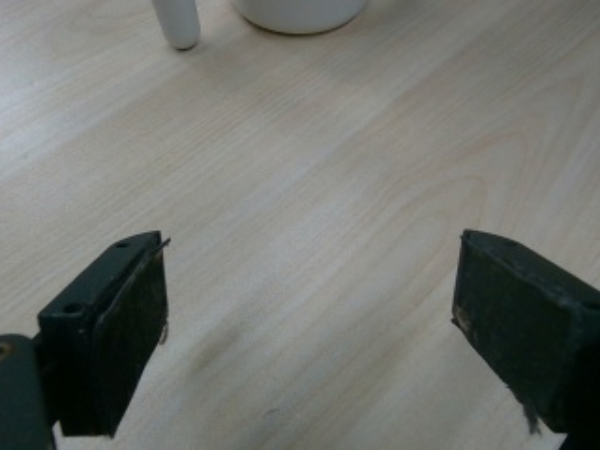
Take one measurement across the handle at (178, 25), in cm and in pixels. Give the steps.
True size ~ 1.7 cm
Edge pixels: (160, 25), (199, 25)
Size in the image = 199 - 160 = 39 px
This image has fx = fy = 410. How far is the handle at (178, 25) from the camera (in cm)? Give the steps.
Depth = focal length * true size / size in the image = 410 * 1.7 / 39 = 17.9 cm
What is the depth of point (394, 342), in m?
0.122
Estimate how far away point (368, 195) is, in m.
0.148
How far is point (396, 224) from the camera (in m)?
0.142
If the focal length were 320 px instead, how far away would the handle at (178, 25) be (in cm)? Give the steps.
Depth = focal length * true size / size in the image = 320 * 1.7 / 39 = 13.9 cm
